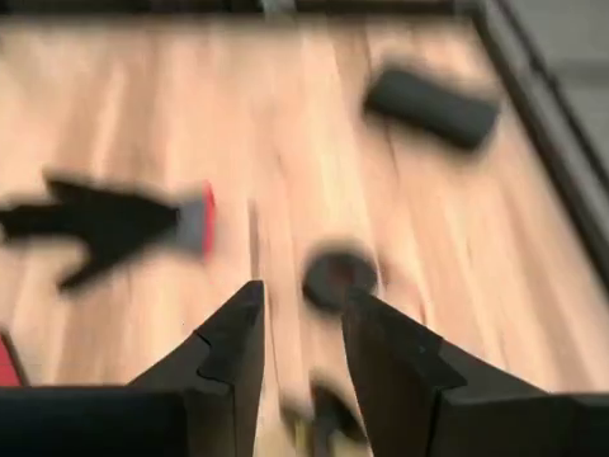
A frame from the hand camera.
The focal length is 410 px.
(1) Tell the distance of the fingers tips to the black puck at (339,271). (Unit: cm)
Solution: About 27.5 cm
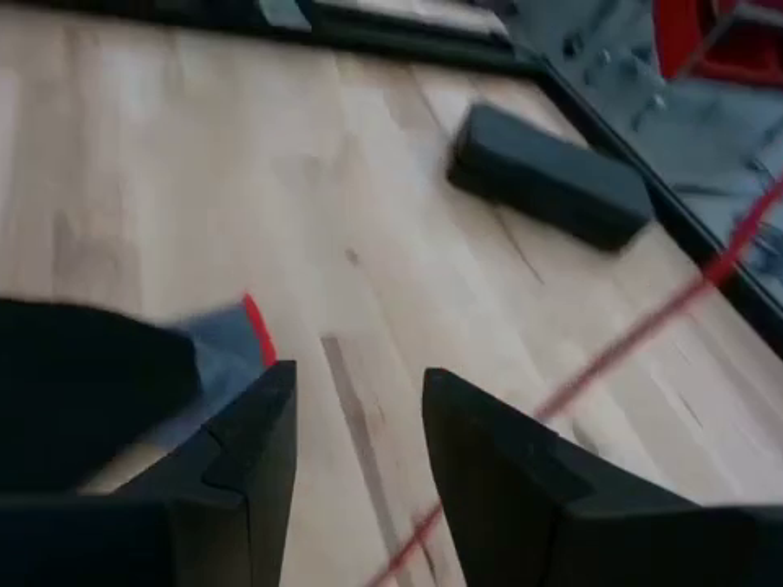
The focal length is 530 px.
(2) Tell the distance of the fingers tips to the black glove at (8,385). (Unit: cm)
Solution: About 17.2 cm
